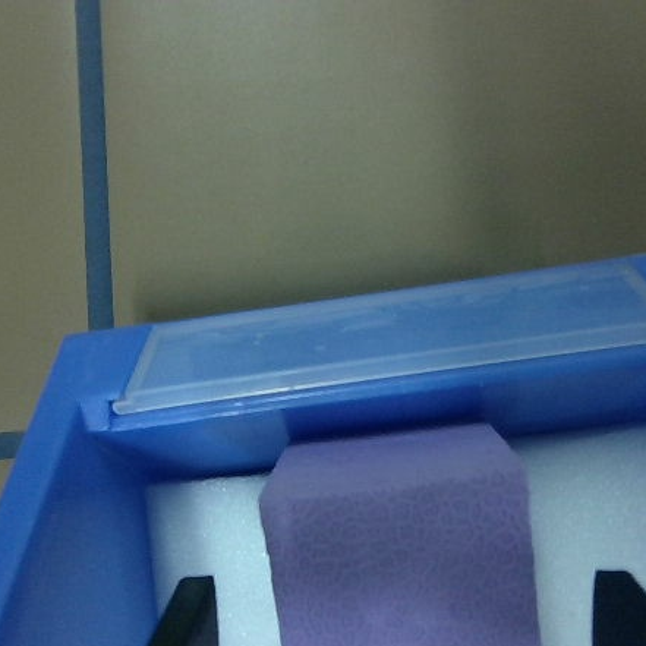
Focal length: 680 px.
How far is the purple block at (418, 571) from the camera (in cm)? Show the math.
Actual size: about 6.2 cm
Endpoints: (274, 584), (533, 561)
Size in pixels = sqrt((533 - 274)^2 + (584 - 561)^2) = 260 px
Depth = focal length * actual size / size in pixels = 680 * 6.2 / 260 = 16.2 cm
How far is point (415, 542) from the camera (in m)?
0.163
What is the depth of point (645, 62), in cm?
25.5
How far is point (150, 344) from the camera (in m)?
0.205
